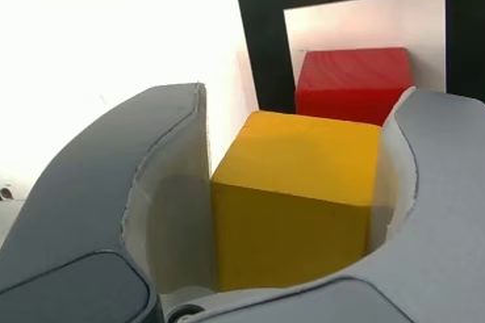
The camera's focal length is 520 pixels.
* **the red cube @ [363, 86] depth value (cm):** 18.2
